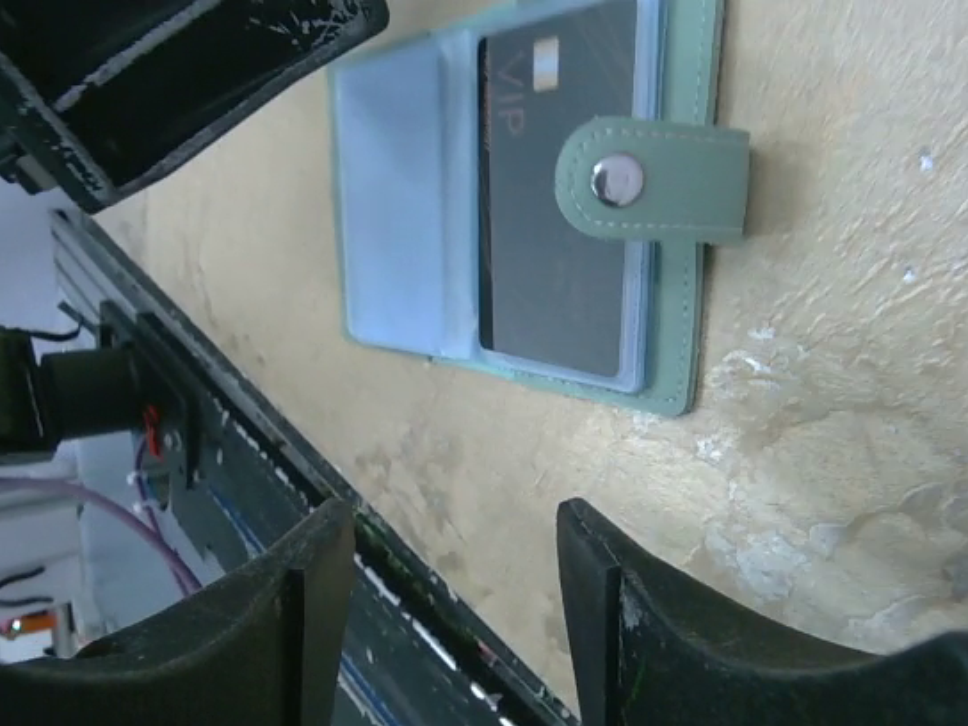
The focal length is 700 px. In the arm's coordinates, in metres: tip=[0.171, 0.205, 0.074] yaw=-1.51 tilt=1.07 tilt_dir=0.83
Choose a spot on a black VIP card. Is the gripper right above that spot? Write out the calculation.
Black VIP card: pixel (557, 72)
Spot straight below the gripper: (637, 465)
Offset right in the image ≈ -0.016 m
Offset up in the image ≈ 0.098 m
Image right, in the arm's axes = (cos(yaw), sin(yaw)) = (cos(-1.51), sin(-1.51)) = (0.061, -0.998)
Image up, in the arm's axes = (-sin(yaw), cos(yaw)) = (0.998, 0.061)
Move = offset right × image right + offset up × image up = -0.016 × (0.061, -0.998) + 0.098 × (0.998, 0.061) = (0.097, 0.022) m
Target = tip + move = (0.171, 0.205) + (0.097, 0.022) = (0.268, 0.227) m
Length of the move = √(0.097² + 0.022²) = 0.099 m
Lined up (within 0.02 m)? 0.099 ≥ 0.02, so no
